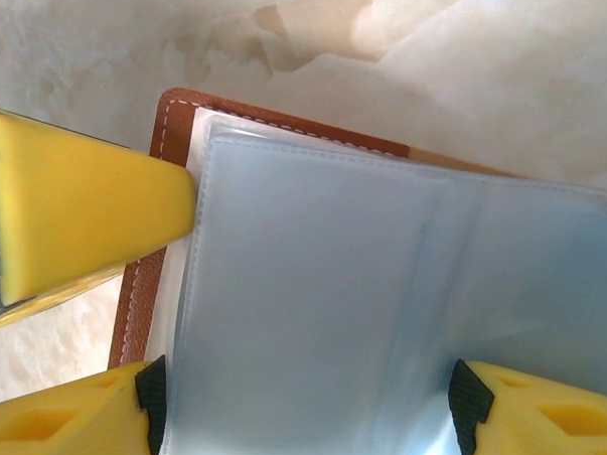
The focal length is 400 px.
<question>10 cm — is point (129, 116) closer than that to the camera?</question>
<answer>No</answer>
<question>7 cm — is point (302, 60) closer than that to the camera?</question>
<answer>No</answer>
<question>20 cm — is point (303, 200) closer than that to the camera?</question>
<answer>Yes</answer>
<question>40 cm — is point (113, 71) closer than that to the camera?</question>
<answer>Yes</answer>
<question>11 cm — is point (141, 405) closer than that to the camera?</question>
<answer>Yes</answer>
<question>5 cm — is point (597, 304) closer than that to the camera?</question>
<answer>No</answer>
